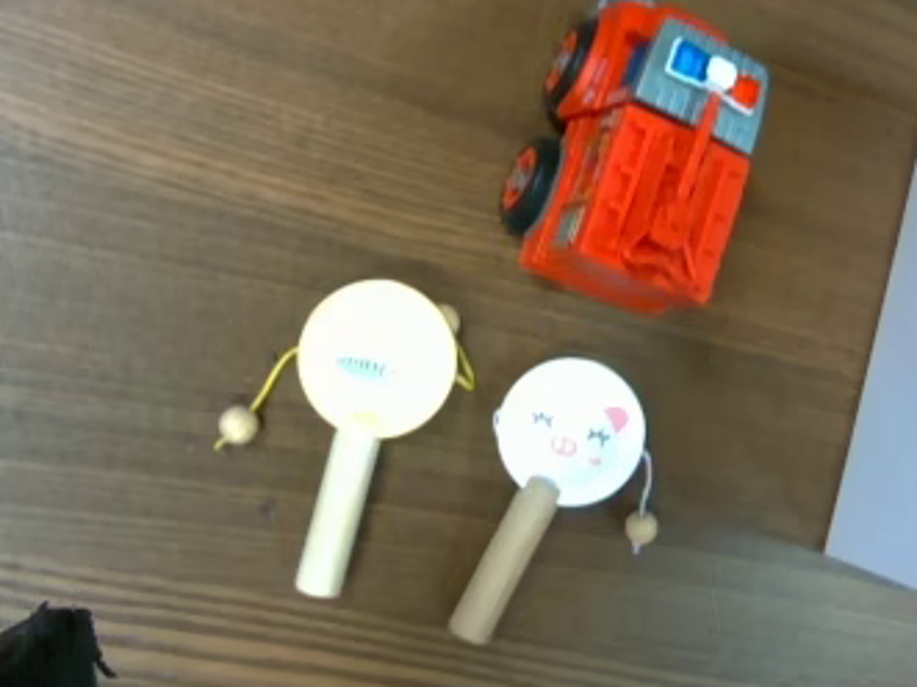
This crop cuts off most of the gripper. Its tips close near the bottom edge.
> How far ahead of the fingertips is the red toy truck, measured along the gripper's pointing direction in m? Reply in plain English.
About 0.174 m, forward only.
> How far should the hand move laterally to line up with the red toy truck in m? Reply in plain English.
Around 0.025 m right.
